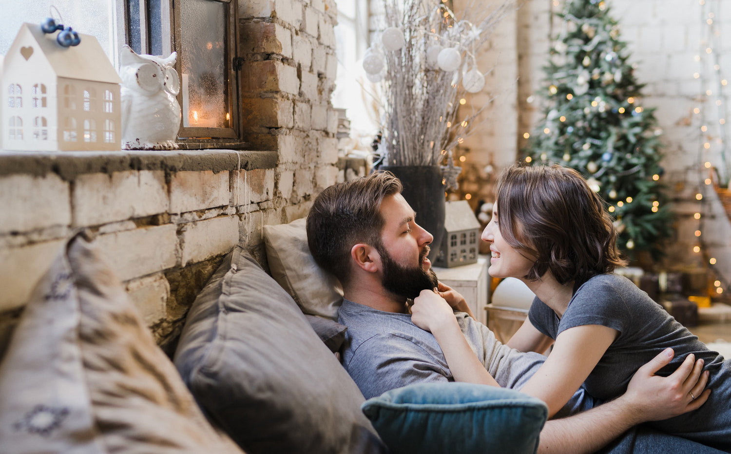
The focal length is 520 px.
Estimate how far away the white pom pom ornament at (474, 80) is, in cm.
250.8
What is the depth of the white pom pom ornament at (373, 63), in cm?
228.1
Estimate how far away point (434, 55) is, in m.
2.326
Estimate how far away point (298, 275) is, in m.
1.573
